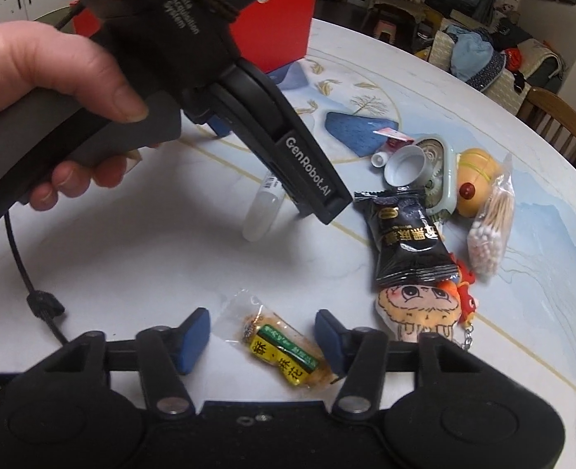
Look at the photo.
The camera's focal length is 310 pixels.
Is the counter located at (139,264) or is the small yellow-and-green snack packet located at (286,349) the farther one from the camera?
the counter
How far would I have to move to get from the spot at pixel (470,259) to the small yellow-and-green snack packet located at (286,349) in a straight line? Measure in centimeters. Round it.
15 centimeters
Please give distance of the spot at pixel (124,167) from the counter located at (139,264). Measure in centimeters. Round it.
7 centimeters
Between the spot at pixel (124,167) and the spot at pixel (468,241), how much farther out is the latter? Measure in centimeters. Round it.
6 centimeters
